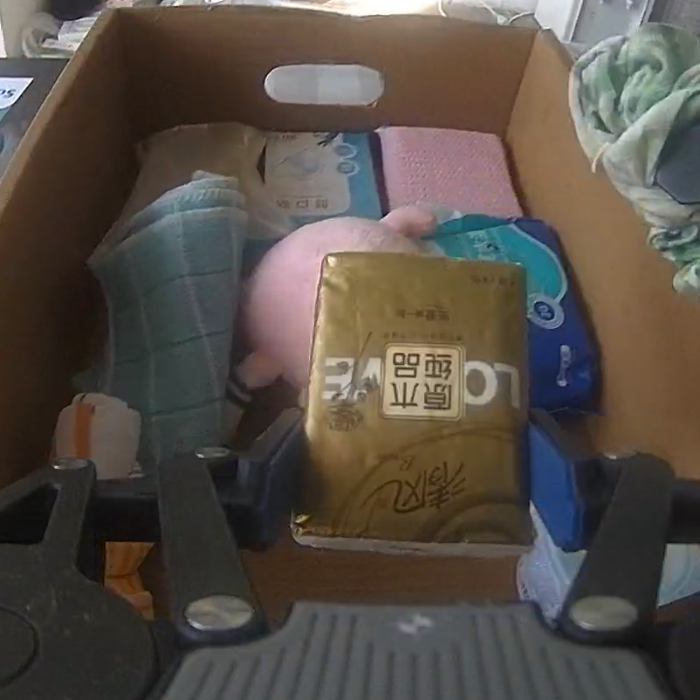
How broad is the gold tissue pack?
About 1.8 in.
What's the z-distance of the green cloth seen at x=651, y=84 from the camera?
I'd say 6.6 in.
Length of the straight line joining the gold tissue pack seen at x=418, y=363 and the green cloth seen at x=651, y=84?
I get 4.0 in.
